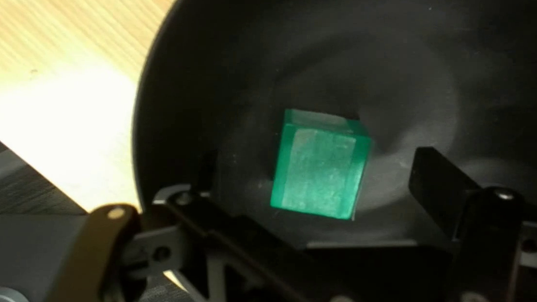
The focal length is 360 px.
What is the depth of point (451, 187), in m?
0.131
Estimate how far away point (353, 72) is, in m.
0.172
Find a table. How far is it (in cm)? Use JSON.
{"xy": [57, 26], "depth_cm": 18.6}
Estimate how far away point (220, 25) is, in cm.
14.3
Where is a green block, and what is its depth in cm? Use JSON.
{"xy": [322, 171], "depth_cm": 16.1}
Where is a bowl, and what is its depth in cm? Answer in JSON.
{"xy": [221, 45], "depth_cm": 15.0}
